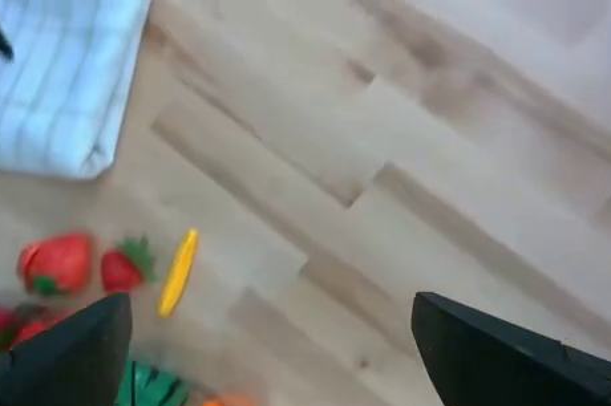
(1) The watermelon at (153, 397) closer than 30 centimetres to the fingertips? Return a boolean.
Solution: true
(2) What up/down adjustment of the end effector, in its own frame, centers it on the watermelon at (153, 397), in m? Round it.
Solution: Go 0.12 metres down.
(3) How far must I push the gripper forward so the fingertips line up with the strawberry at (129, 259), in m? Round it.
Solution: Estimated 0.18 metres.
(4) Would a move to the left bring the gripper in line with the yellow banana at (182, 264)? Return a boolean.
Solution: true
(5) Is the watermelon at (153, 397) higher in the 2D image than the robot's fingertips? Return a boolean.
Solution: False.
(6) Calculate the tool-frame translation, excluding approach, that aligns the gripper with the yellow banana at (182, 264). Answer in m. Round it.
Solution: Shift 0.06 metres left and 0.07 metres down.
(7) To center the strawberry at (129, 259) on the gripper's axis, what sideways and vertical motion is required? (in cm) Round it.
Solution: Move 9 centimetres left and 6 centimetres down.
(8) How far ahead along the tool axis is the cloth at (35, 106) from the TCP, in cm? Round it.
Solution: 23 centimetres along the approach axis.
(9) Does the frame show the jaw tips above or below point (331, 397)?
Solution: In the frame, the jaw tips are above point (331, 397).
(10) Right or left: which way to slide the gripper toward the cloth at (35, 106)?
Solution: For the cloth at (35, 106), it's left.
